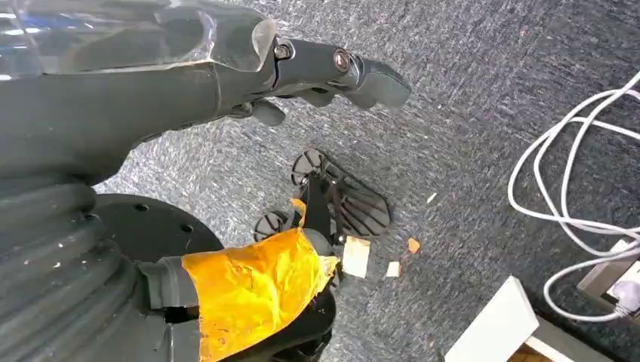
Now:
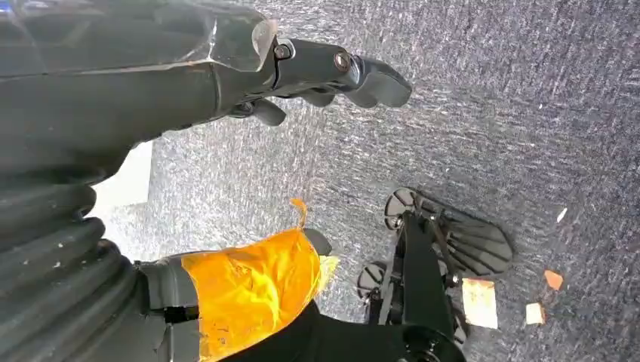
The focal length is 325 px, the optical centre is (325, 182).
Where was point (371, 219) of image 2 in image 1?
[279, 171]
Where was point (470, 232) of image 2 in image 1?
[361, 199]
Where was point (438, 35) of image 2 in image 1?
[374, 16]
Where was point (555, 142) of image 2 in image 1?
[441, 139]
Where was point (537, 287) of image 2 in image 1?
[401, 250]
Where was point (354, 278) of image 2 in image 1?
[252, 223]
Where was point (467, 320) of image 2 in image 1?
[343, 269]
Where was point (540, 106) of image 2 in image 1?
[439, 106]
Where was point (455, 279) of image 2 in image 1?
[341, 238]
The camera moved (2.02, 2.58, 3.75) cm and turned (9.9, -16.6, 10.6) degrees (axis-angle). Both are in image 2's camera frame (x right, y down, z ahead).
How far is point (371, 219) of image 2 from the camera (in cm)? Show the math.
In image 1: (279, 171)
Lens distortion: small
Without the rotation = (279, 171) rotated by (-9.9, 16.6, -10.6) degrees = (378, 228)
Parallax in y = 228 - 219 = 9 px, too small to triangulate
Depth ≈ 76.8 cm
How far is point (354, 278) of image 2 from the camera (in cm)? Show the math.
In image 1: (252, 223)
Lens distortion: small
Without the rotation = (252, 223) rotated by (-9.9, 16.6, -10.6) degrees = (360, 285)
Parallax in y = 285 - 278 = 7 px, too small to triangulate
Depth ≈ 81.7 cm
